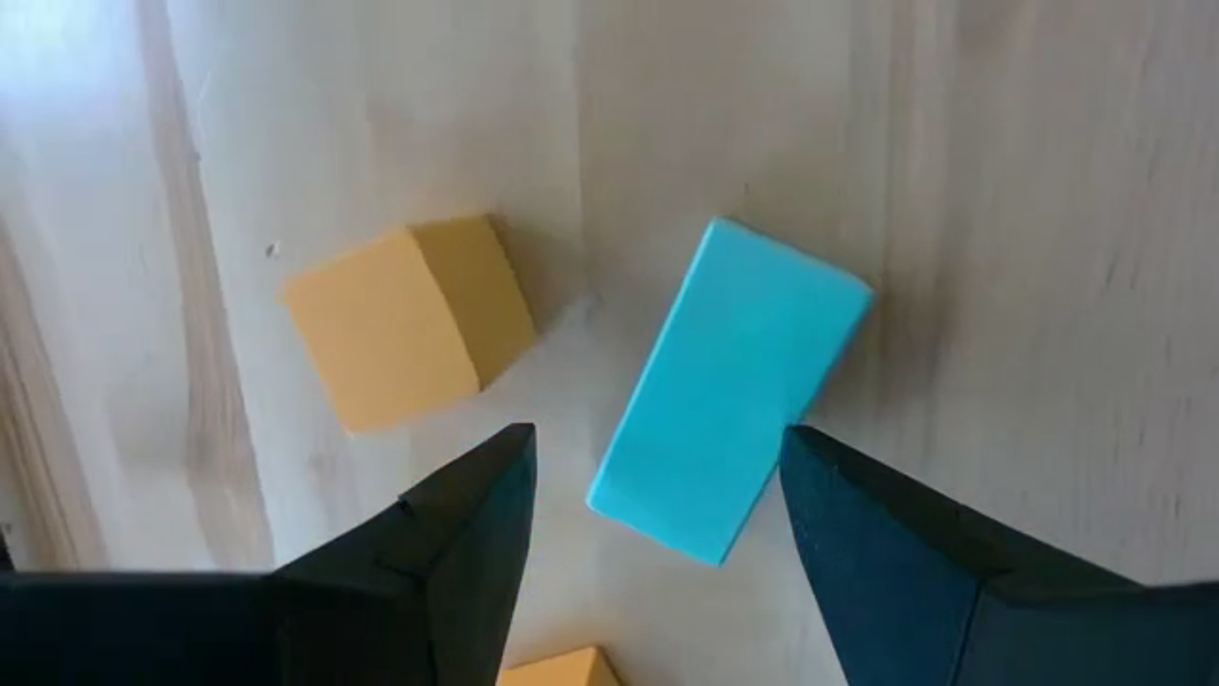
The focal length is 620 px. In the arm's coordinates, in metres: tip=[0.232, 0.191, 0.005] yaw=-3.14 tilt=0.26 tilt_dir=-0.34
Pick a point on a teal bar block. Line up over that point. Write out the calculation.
Teal bar block: at (724, 412)
Where the gripper would land: (671, 455)
Gap right in the picture ≈ 0.009 m
Gap up in the picture ≈ 0.009 m
Picture right, in the arm's axes = (cos(yaw), sin(yaw)) = (cos(-3.14), sin(-3.14)) = (-1.000, -0.002)
Picture up, in the arm's axes = (-sin(yaw), cos(yaw)) = (0.002, -1.000)
Move = gap right × picture right + gap up × picture up = 0.009 × (-1.000, -0.002) + 0.009 × (0.002, -1.000) = (-0.009, -0.009) m
Goal = tip + move = (0.232, 0.191) + (-0.009, -0.009) = (0.223, 0.182) m
Distance to move = √((-0.009)² + (-0.009)²) = 0.013 m
Lined up before the move (within 0.02 m)? 0.013 < 0.02, so yes
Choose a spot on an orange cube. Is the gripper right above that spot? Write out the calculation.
Orange cube: at (412, 319)
Where the gripper would land: (671, 455)
Gap right in the picture ≈ -0.041 m
Gap up in the picture ≈ 0.025 m
Picture right, in the arm's axes = (cos(yaw), sin(yaw)) = (cos(-3.14), sin(-3.14)) = (-1.000, -0.002)
Picture up, in the arm's axes = (-sin(yaw), cos(yaw)) = (0.002, -1.000)
Move = gap right × picture right + gap up × picture up = -0.041 × (-1.000, -0.002) + 0.025 × (0.002, -1.000) = (0.041, -0.025) m
Goal = tip + move = (0.232, 0.191) + (0.041, -0.025) = (0.273, 0.166) m
Distance to move = √(0.041² + (-0.025)²) = 0.048 m
Lined up (within 0.02 m)? 0.048 ≥ 0.02, so no
